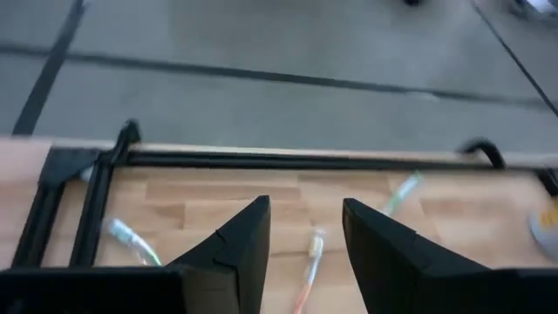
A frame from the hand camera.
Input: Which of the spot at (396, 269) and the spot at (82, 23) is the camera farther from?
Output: spot at (82, 23)
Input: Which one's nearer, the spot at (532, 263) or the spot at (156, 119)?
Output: spot at (532, 263)
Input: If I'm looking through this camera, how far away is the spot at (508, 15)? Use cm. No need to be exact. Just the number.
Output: 332
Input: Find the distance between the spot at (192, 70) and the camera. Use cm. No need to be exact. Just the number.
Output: 166
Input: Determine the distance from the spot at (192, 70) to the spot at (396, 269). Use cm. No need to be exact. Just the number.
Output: 178
